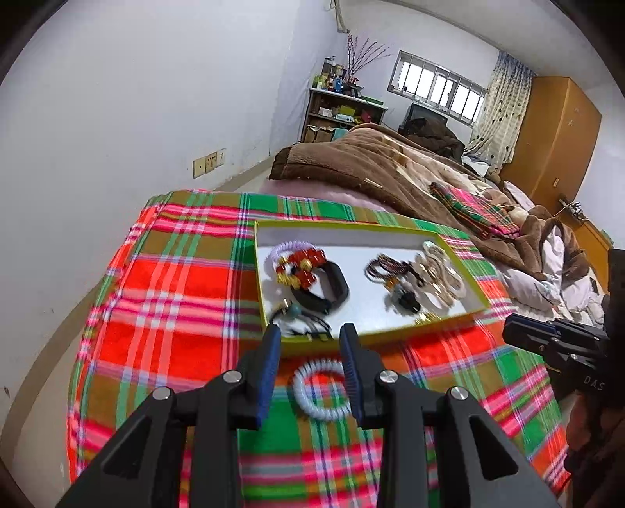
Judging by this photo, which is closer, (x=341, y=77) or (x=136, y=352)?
(x=136, y=352)

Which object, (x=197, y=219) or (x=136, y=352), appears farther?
(x=197, y=219)

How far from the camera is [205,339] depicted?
18.1 cm

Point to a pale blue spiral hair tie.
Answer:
(322, 389)

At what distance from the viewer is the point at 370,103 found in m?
1.71

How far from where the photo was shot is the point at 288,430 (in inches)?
5.71

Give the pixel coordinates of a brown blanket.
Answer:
(390, 172)

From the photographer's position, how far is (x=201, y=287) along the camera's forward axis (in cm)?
21.9

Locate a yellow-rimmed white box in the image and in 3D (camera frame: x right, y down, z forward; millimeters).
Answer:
[425,326], at (113, 56, 208)

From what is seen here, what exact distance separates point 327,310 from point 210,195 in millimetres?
260

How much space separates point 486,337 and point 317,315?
9.08 inches

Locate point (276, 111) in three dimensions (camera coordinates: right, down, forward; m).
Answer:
(-0.225, -1.130, 1.443)

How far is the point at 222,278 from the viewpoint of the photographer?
23.4cm

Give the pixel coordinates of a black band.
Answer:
[326, 287]

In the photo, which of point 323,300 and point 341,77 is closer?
point 323,300

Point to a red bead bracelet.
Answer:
[302, 266]

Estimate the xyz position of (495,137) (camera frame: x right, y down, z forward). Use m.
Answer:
(1.992, -1.400, 1.672)

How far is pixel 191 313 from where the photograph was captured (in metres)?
0.19

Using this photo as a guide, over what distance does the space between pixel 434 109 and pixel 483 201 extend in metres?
1.84

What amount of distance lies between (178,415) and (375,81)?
2.80 metres

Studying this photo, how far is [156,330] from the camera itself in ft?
0.56

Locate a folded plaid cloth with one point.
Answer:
(476, 211)

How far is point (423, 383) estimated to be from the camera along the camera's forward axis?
0.19 meters
